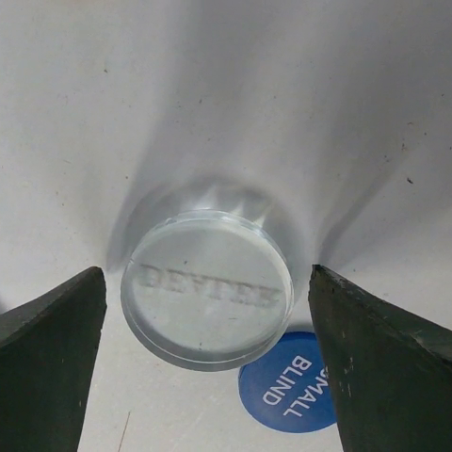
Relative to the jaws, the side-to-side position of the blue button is 1.2 inches right.
